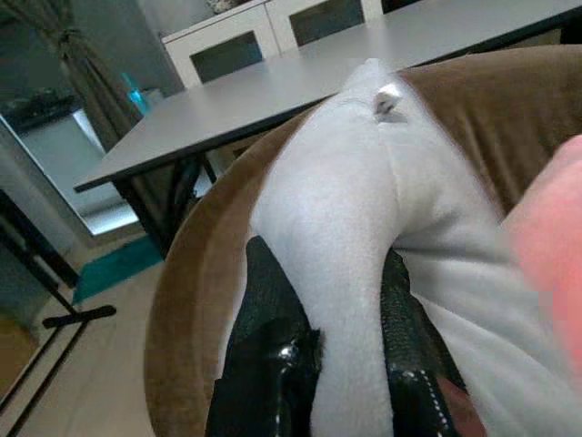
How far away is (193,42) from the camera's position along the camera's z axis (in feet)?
3.914

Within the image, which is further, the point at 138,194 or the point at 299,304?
the point at 138,194

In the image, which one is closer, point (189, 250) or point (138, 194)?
point (189, 250)

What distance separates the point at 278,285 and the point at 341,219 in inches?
0.64

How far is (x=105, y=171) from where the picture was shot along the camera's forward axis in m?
0.753

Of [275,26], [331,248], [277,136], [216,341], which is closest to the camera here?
[331,248]

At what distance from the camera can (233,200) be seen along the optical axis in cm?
51.1

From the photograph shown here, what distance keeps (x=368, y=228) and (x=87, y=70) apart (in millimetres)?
1677

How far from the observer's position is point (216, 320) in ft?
1.406

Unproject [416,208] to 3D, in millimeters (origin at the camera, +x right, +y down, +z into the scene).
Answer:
(29, -1, 87)

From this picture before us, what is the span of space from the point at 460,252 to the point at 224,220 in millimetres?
414

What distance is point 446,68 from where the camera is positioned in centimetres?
54.6

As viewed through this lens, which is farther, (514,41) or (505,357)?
(514,41)

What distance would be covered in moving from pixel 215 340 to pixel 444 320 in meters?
0.358

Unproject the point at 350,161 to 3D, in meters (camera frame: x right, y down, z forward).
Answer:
(0.012, -0.011, 0.076)

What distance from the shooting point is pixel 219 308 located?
435 mm

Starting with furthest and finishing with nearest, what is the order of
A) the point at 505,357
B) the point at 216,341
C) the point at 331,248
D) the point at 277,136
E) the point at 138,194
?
the point at 138,194, the point at 277,136, the point at 216,341, the point at 505,357, the point at 331,248

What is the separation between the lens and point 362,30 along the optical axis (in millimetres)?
1044

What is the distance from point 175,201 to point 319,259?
0.950 meters

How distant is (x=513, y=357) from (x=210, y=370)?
36.4cm

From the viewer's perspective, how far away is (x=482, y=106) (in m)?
0.505

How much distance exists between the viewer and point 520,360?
97 mm

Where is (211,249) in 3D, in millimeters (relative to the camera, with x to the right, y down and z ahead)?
(-102, 46, 469)
